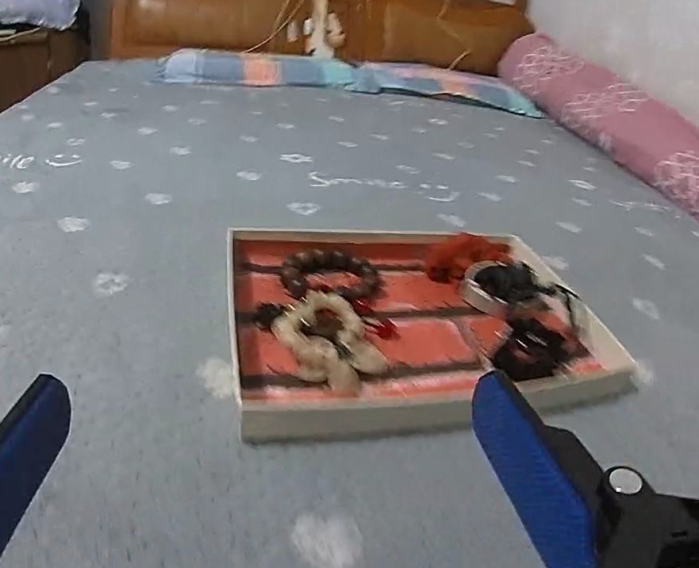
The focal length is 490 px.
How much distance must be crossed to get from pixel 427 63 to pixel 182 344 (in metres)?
1.760

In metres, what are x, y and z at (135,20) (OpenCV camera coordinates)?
(-0.795, -1.012, 1.554)

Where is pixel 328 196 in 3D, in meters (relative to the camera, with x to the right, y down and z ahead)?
(-0.029, -0.120, 0.669)

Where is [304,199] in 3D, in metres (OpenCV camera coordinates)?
(-0.060, -0.114, 0.653)

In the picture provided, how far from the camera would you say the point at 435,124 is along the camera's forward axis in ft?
3.958

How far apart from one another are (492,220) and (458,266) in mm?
242

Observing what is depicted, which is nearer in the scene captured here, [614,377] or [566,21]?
[614,377]

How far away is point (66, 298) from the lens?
379 millimetres

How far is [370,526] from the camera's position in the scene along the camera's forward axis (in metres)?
0.261

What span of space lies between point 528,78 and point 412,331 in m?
1.543

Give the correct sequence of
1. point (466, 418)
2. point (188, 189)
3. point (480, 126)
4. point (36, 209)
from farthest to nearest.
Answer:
point (480, 126)
point (188, 189)
point (36, 209)
point (466, 418)

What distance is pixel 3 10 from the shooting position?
123.2 centimetres

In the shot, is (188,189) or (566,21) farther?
(566,21)

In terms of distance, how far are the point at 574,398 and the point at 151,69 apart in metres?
1.530

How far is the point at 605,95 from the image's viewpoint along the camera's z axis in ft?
4.380

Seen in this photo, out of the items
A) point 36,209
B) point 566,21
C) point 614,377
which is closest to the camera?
point 614,377

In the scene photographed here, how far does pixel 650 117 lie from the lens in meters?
1.156

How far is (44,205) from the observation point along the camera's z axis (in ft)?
1.716

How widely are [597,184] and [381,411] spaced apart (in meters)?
0.877

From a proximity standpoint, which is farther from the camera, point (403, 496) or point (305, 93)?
point (305, 93)

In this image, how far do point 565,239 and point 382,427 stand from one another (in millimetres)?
474

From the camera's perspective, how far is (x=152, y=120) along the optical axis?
926mm

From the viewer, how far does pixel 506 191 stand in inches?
32.15
